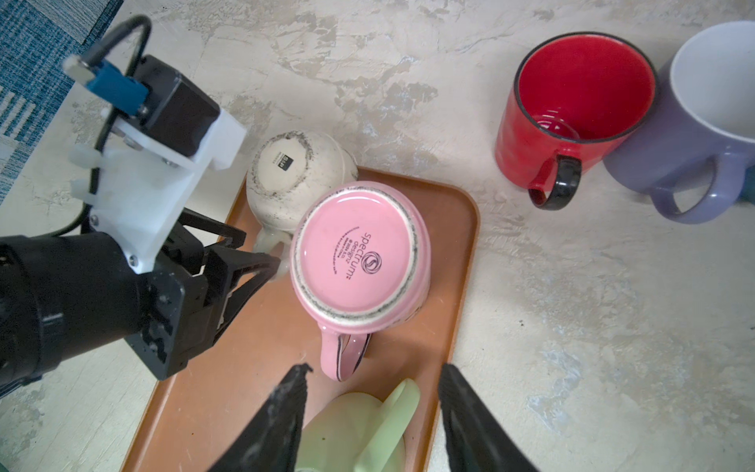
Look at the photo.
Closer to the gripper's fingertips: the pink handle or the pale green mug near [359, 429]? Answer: the pink handle
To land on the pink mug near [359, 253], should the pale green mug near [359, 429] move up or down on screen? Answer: up
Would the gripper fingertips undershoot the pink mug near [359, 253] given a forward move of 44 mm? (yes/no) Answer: yes
